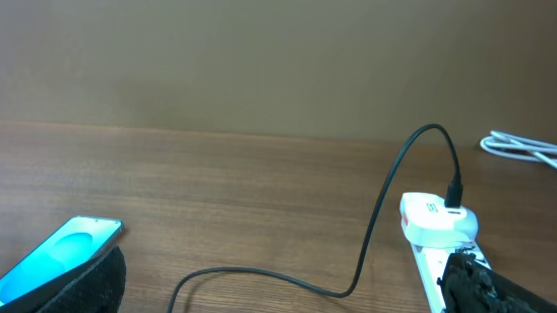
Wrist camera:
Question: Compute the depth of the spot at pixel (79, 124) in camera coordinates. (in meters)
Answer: approx. 0.676m

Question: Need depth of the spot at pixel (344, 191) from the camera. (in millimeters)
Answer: approx. 473mm

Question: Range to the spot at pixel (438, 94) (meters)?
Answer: approx. 0.577m

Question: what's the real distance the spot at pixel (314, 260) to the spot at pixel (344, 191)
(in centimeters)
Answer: approx. 14.6cm

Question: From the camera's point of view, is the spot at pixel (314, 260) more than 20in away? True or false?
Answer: false

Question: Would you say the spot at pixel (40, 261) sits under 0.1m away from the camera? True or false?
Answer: false

